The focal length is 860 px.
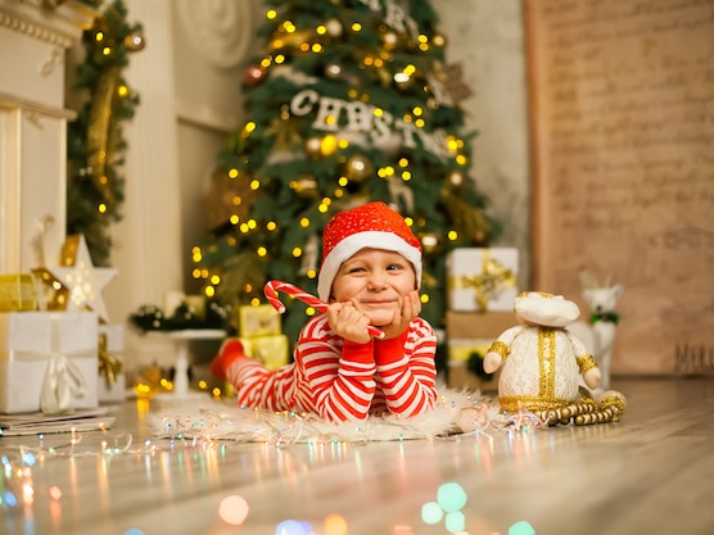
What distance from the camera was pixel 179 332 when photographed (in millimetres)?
3494

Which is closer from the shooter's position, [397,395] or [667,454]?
[667,454]

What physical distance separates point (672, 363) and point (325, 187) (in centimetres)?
186

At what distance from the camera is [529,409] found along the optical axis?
2.14 meters

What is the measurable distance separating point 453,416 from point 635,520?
0.94m

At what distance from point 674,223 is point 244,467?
125 inches

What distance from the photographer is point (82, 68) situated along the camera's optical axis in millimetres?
3458

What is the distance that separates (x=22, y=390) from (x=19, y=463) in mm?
1047

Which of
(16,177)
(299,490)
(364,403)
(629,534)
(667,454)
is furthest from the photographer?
(16,177)

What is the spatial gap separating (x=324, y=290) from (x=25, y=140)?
157 centimetres

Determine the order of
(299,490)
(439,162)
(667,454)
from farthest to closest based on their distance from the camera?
1. (439,162)
2. (667,454)
3. (299,490)

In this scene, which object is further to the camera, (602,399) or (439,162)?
(439,162)

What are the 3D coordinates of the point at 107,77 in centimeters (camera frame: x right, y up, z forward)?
(-102, 78, 350)

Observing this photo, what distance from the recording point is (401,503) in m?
1.17

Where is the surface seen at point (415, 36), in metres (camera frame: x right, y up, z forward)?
(0.28, 1.11, 4.12)

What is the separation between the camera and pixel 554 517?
106cm

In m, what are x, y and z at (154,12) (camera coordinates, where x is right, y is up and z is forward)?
(-0.93, 1.18, 3.96)

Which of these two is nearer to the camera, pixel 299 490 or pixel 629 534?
pixel 629 534

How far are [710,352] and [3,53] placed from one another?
3255 millimetres

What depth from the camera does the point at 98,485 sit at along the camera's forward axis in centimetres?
138

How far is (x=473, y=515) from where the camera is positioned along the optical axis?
1.09 meters

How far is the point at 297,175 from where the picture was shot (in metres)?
3.62

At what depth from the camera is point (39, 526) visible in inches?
42.9
